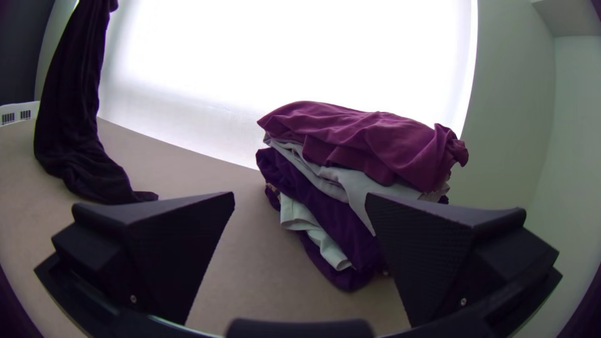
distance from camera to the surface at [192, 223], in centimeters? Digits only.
6.8
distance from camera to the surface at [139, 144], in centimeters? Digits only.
47.0
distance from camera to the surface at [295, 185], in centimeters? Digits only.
32.2
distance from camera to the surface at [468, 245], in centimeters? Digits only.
3.6
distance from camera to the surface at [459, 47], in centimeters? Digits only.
57.1
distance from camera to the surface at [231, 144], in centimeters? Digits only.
65.7
